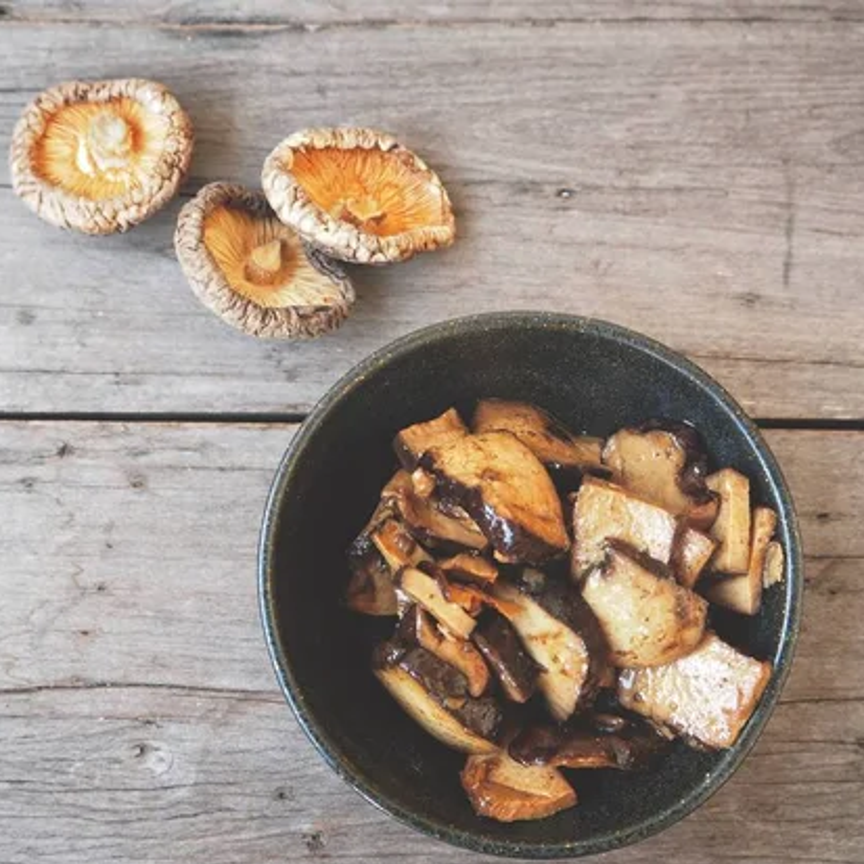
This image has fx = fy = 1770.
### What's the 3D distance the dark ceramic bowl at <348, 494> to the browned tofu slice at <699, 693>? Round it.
10 centimetres

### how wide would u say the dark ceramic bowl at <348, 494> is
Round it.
13 centimetres

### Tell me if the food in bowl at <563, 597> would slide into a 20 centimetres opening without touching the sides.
yes

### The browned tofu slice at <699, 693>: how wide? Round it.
3 centimetres

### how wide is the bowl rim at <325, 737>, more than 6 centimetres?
yes

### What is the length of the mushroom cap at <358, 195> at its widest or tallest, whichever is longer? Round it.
5 centimetres

